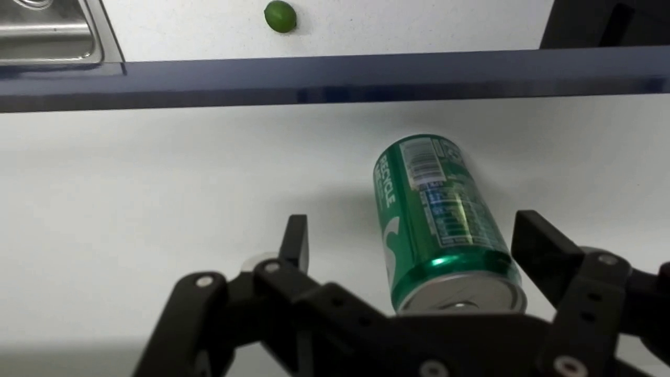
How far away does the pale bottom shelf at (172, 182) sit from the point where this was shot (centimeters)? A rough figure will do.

24 centimeters

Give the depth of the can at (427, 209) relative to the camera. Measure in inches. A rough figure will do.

7 inches

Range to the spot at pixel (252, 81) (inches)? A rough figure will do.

9 inches

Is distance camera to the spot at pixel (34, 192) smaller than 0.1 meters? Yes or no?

no

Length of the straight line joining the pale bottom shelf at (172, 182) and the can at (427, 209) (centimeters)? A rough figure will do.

16 centimeters

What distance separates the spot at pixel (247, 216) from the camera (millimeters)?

256 millimeters

